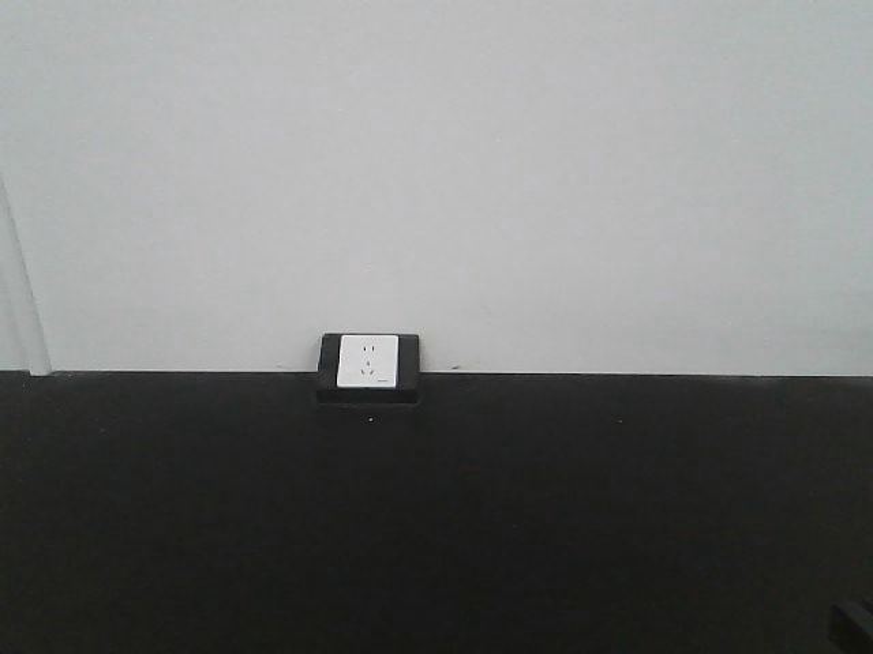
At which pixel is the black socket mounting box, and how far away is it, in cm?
(352, 368), 97.0 cm
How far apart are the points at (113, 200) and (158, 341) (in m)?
0.223
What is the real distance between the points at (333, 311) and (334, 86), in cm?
32.1
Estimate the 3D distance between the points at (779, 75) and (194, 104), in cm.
76.5
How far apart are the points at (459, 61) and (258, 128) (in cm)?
28.0
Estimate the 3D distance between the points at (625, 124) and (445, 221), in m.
0.274
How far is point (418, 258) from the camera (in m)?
0.972
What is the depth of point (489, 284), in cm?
98.9
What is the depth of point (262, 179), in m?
0.925
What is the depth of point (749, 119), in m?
0.893
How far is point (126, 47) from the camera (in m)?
0.854
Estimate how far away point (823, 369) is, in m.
1.044
